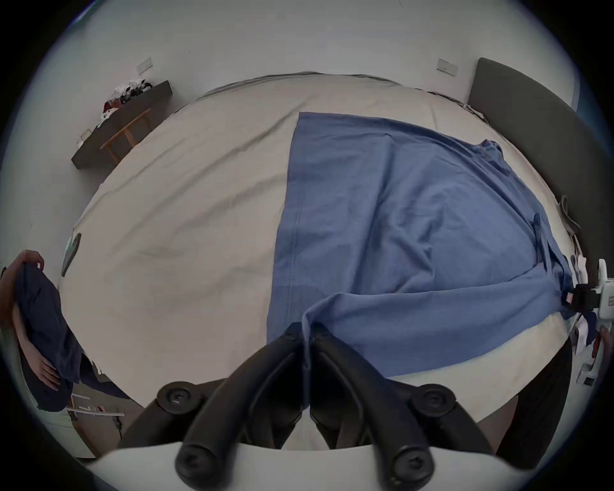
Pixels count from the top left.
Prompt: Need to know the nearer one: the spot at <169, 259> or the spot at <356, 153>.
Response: The spot at <169, 259>

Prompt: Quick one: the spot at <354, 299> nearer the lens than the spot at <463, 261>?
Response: Yes

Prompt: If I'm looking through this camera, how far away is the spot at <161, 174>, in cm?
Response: Approx. 28.0 cm

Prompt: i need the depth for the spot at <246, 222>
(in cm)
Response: Approx. 19.6 cm

